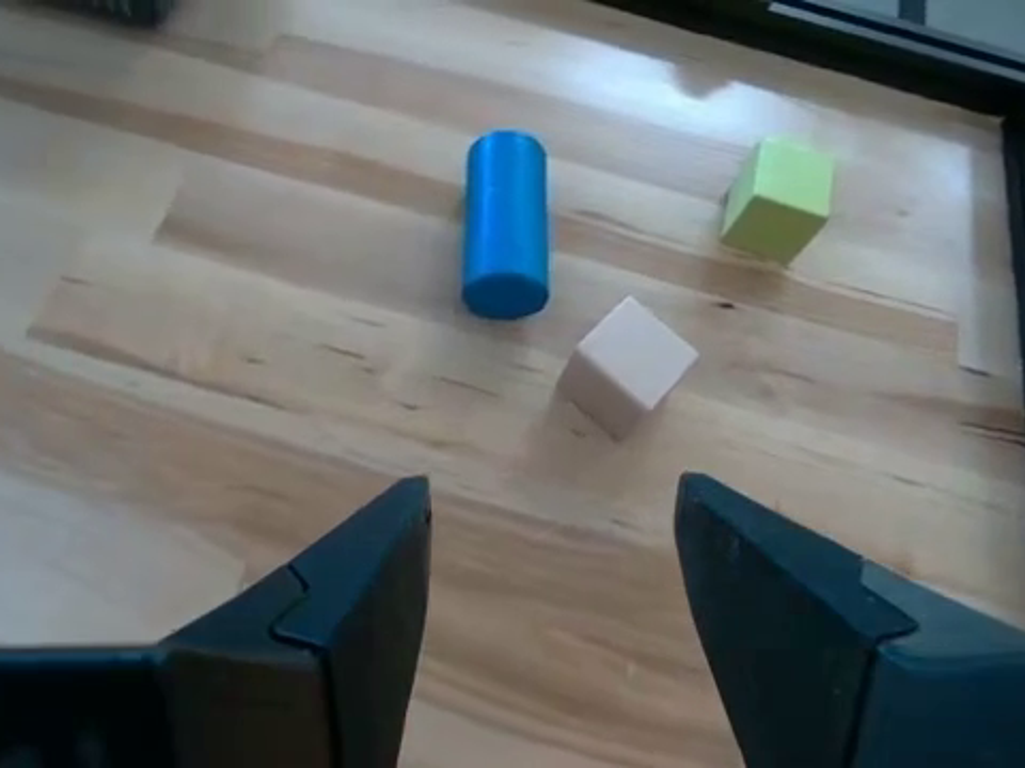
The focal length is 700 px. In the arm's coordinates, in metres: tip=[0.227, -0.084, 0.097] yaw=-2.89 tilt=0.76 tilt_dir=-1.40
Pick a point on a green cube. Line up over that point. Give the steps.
Green cube: at (784, 188)
Spot straight below the gripper: (504, 588)
Offset right in the image ≈ 0.100 m
Offset up in the image ≈ 0.140 m
Image right, in the arm's axes = (cos(yaw), sin(yaw)) = (cos(-2.89), sin(-2.89)) = (-0.969, -0.249)
Image up, in the arm's axes = (-sin(yaw), cos(yaw)) = (0.249, -0.969)
Move = offset right · image right + offset up · image up = 0.100 · (-0.969, -0.249) + 0.140 · (0.249, -0.969) = (-0.062, -0.161) m
Goal = tip + move = (0.227, -0.084) + (-0.062, -0.161) = (0.165, -0.245) m
Distance to move = √((-0.062)² + (-0.161)²) = 0.173 m
Lined up before moving (within 0.02 m)? 0.173 ≥ 0.02, so no
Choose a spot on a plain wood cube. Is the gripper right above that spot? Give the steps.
Plain wood cube: at (633, 359)
Spot straight below the gripper: (504, 588)
Offset right in the image ≈ 0.038 m
Offset up in the image ≈ 0.067 m
Image right, in the arm's axes = (cos(yaw), sin(yaw)) = (cos(-2.89), sin(-2.89)) = (-0.969, -0.249)
Image up, in the arm's axes = (-sin(yaw), cos(yaw)) = (0.249, -0.969)
Move = offset right · image right + offset up · image up = 0.038 · (-0.969, -0.249) + 0.067 · (0.249, -0.969) = (-0.020, -0.074) m
Goal = tip + move = (0.227, -0.084) + (-0.020, -0.074) = (0.207, -0.158) m
Distance to move = √((-0.020)² + (-0.074)²) = 0.077 m
Lined up (within 0.02 m)? 0.077 ≥ 0.02, so no
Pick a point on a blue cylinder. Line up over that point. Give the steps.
Blue cylinder: at (509, 184)
Spot straight below the gripper: (504, 588)
Offset right in the image ≈ -0.001 m
Offset up in the image ≈ 0.132 m
Image right, in the arm's axes = (cos(yaw), sin(yaw)) = (cos(-2.89), sin(-2.89)) = (-0.969, -0.249)
Image up, in the arm's axes = (-sin(yaw), cos(yaw)) = (0.249, -0.969)
Move = offset right · image right + offset up · image up = -0.001 · (-0.969, -0.249) + 0.132 · (0.249, -0.969) = (0.034, -0.128) m
Goal = tip + move = (0.227, -0.084) + (0.034, -0.128) = (0.261, -0.212) m
Distance to move = √(0.034² + (-0.128)²) = 0.132 m
Lined up before moving (within 0.02 m)? 0.132 ≥ 0.02, so no
